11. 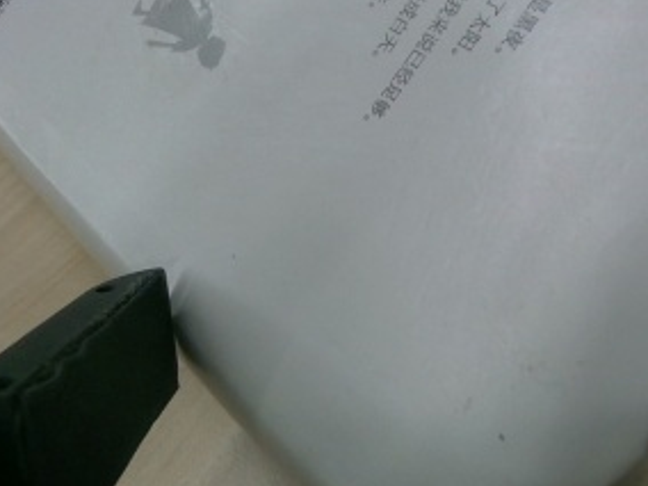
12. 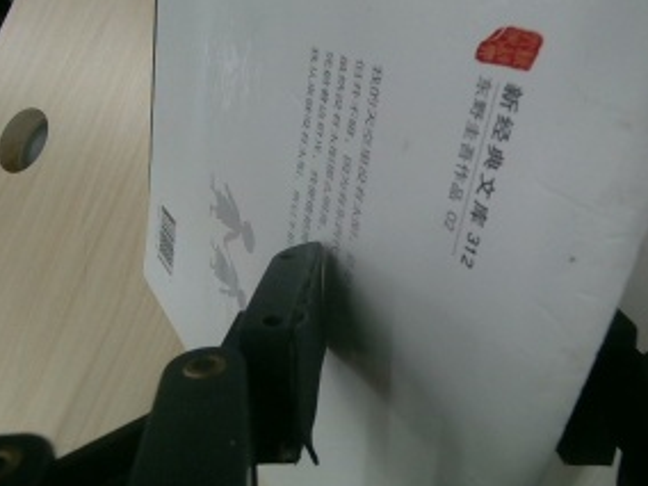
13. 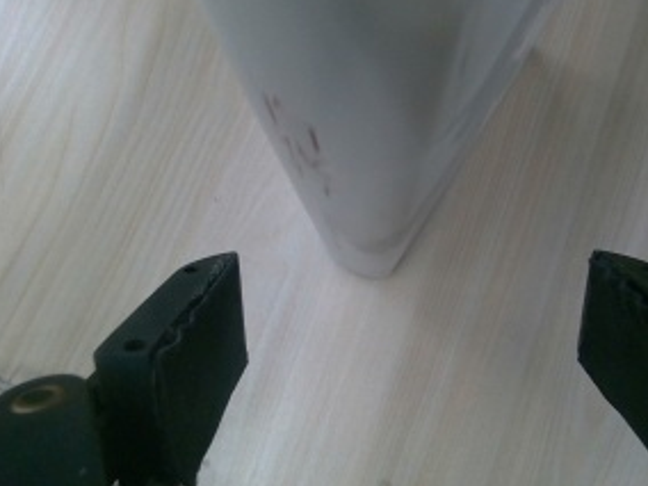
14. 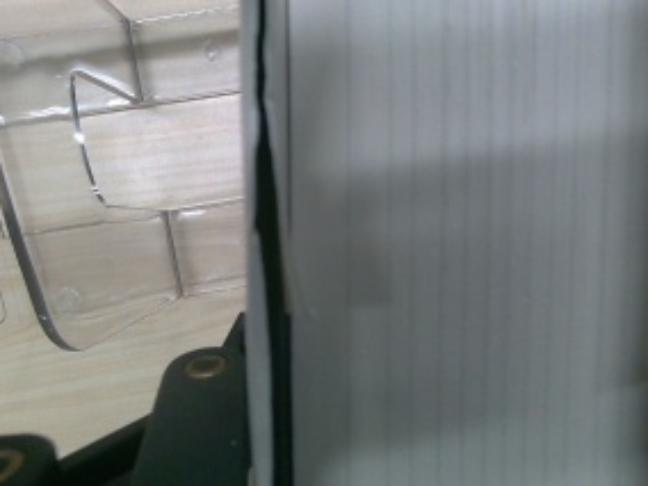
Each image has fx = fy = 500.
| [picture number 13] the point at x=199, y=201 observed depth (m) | 0.264 |
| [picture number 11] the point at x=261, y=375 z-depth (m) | 0.082 |
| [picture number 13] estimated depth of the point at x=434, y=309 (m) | 0.237 |
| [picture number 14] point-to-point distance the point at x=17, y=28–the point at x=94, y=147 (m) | 0.065 |
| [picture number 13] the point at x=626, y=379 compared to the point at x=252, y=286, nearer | point at x=626, y=379 |
